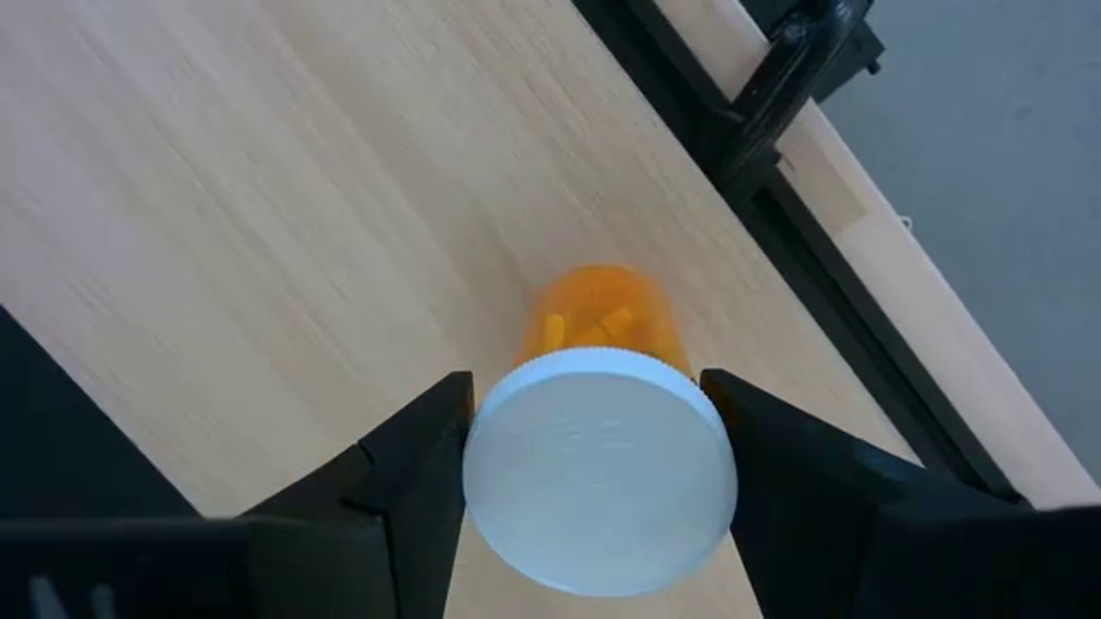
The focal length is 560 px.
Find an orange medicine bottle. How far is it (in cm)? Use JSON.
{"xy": [599, 318], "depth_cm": 14.4}
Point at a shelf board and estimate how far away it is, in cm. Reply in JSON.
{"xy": [258, 224], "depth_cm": 16.6}
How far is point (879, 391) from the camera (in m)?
0.182
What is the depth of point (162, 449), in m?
0.188
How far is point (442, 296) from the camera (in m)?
0.164
